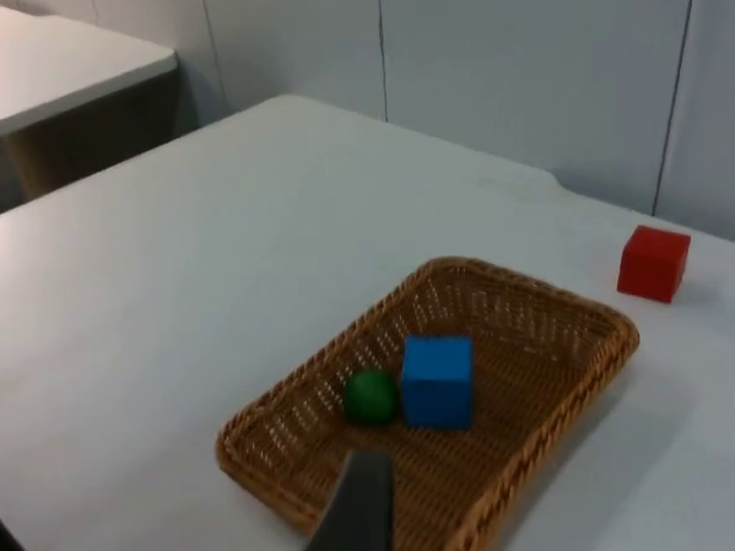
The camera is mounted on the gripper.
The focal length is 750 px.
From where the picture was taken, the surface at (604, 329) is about 59 cm away.
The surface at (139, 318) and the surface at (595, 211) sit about 51 cm from each other.
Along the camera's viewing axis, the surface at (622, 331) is 58 cm out.
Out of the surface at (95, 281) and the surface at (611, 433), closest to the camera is the surface at (611, 433).
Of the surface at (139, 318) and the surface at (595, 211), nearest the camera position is the surface at (139, 318).
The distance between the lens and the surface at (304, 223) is 87 cm.
